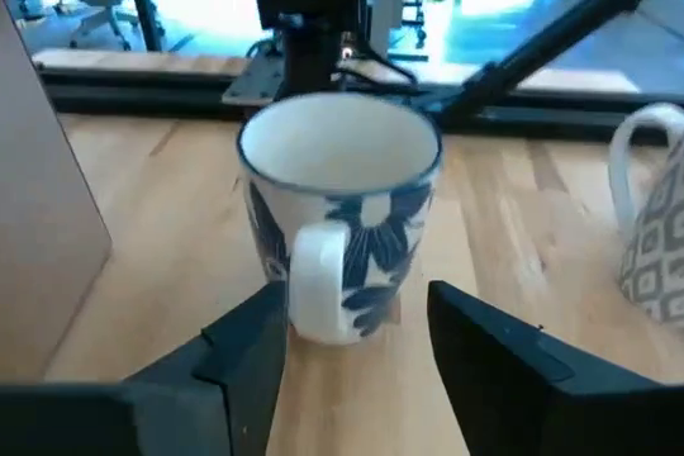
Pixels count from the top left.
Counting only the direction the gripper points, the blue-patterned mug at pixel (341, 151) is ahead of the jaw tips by 112 millimetres.
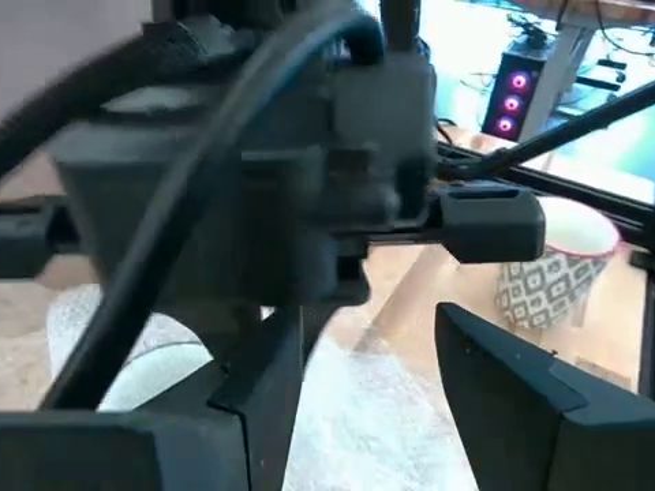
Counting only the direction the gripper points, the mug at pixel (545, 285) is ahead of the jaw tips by 249 millimetres.
